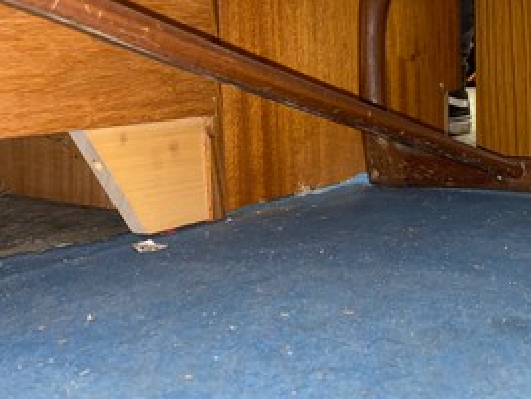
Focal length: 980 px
In reality, the wooden support block is 16.0 centimeters wide.
The estimated depth of the wooden support block from the camera is 101.5 centimeters.
